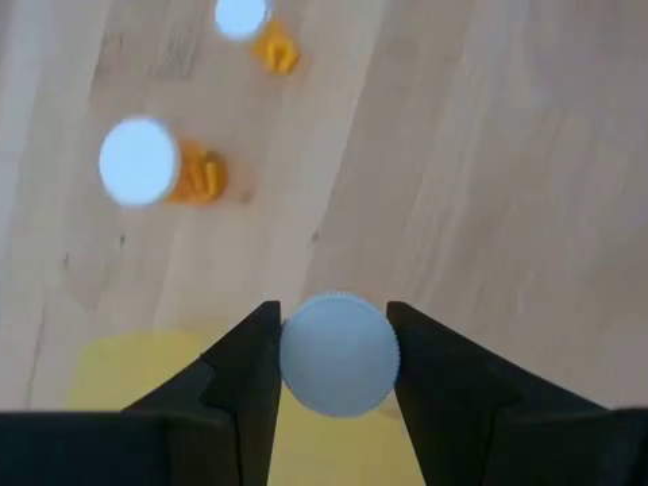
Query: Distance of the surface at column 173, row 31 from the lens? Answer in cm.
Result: About 28 centimetres.
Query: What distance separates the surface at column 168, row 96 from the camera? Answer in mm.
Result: The depth is 282 millimetres.
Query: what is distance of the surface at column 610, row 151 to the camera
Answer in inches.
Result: 9 inches or so.
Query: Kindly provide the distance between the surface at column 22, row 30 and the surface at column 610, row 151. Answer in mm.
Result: The distance is about 391 millimetres.
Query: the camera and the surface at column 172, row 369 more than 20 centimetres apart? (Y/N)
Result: Y
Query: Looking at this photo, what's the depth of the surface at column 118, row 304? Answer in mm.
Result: Roughly 295 millimetres from the viewpoint.
